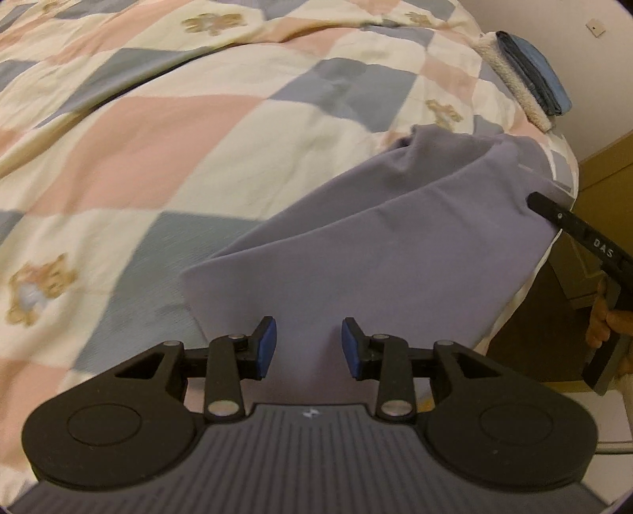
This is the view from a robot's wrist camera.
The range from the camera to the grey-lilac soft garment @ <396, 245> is 19.1 centimetres.
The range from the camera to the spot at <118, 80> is 21.5 centimetres.
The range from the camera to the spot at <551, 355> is 115.1 centimetres.
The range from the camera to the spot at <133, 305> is 16.6 centimetres.
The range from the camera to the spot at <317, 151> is 24.0 centimetres.
